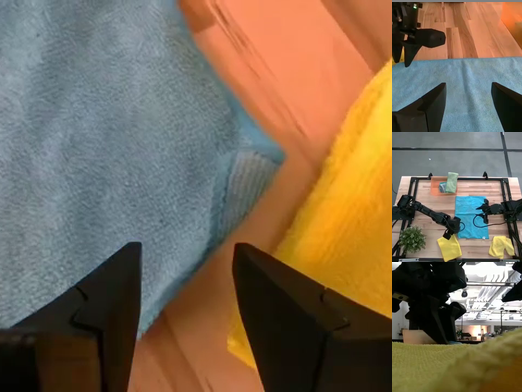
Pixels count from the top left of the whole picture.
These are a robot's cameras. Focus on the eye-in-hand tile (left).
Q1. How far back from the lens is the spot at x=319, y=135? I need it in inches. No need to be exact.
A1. 6 inches

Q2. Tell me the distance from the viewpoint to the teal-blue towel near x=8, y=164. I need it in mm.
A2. 128 millimetres

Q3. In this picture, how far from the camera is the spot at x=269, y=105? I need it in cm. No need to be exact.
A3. 14 centimetres

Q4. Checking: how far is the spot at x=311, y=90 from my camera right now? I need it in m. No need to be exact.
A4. 0.15 metres

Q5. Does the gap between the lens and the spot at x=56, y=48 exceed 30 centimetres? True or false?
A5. false

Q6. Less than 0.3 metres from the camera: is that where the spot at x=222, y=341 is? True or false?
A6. true

